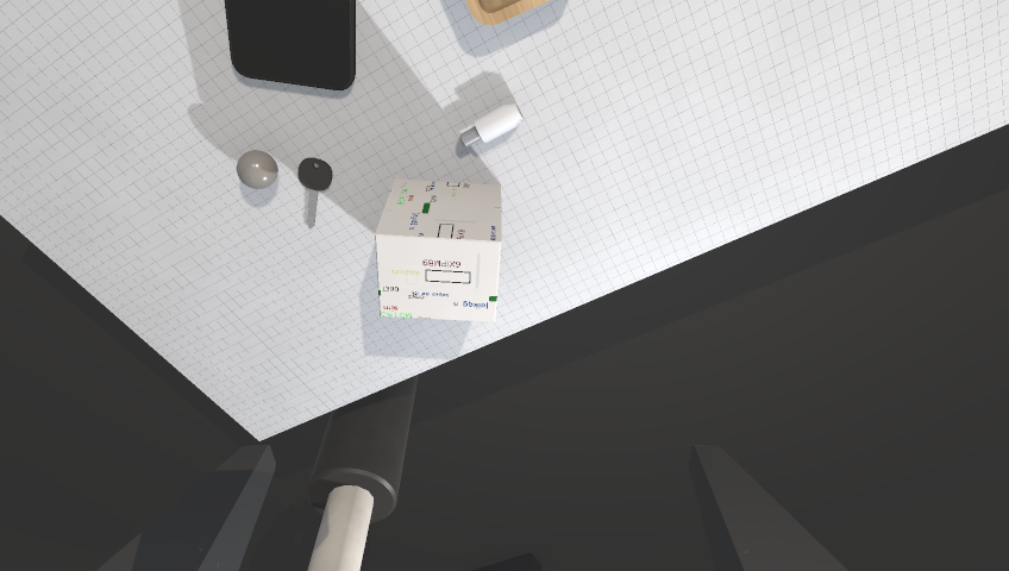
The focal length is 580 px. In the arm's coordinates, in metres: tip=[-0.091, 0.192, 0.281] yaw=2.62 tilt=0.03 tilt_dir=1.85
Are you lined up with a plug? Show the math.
Plug: pixel (493, 124)
Spot straight below the gripper: (492, 114)
Error right in the image: about 0.000 m
Error up in the image: about -0.006 m
Image right, in the arm's axes = (cos(yaw), sin(yaw)) = (cos(2.62), sin(2.62)) = (-0.867, 0.498)
Image up, in the arm's axes = (-sin(yaw), cos(yaw)) = (-0.498, -0.867)
Move = error right * image right + error up * image up = 0.000 * (-0.867, 0.498) + (-0.006) * (-0.498, -0.867) = (0.003, 0.005) m
Target = tip + move = (-0.091, 0.192) + (0.003, 0.005) = (-0.088, 0.197) m
Distance to move = sqrt(0.003^2 + 0.005^2) = 0.006 m
Lined up (within 0.02 m)? 0.006 < 0.02, so yes
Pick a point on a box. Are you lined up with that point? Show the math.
Box: pixel (439, 251)
Spot straight below the gripper: (492, 114)
Error right in the image: about -0.033 m
Error up in the image: about -0.061 m
Image right, in the arm's axes = (cos(yaw), sin(yaw)) = (cos(2.62), sin(2.62)) = (-0.867, 0.498)
Image up, in the arm's axes = (-sin(yaw), cos(yaw)) = (-0.498, -0.867)
Move = error right * image right + error up * image up = -0.033 * (-0.867, 0.498) + (-0.061) * (-0.498, -0.867) = (0.059, 0.036) m
Target = tip + move = (-0.091, 0.192) + (0.059, 0.036) = (-0.032, 0.228) m
Distance to move = sqrt(0.059^2 + 0.036^2) = 0.069 m
Lined up (within 0.02 m)? 0.069 >= 0.02, so no
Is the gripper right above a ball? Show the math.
Ball: pixel (257, 169)
Spot straight below the gripper: (492, 114)
Error right in the image: about -0.155 m
Error up in the image: about -0.031 m
Image right, in the arm's axes = (cos(yaw), sin(yaw)) = (cos(2.62), sin(2.62)) = (-0.867, 0.498)
Image up, in the arm's axes = (-sin(yaw), cos(yaw)) = (-0.498, -0.867)
Move = error right * image right + error up * image up = -0.155 * (-0.867, 0.498) + (-0.031) * (-0.498, -0.867) = (0.150, -0.050) m
Target = tip + move = (-0.091, 0.192) + (0.150, -0.050) = (0.059, 0.142) m
Distance to move = sqrt(0.150^2 + (-0.050)^2) = 0.158 m
Lined up (within 0.02 m)? 0.158 >= 0.02, so no
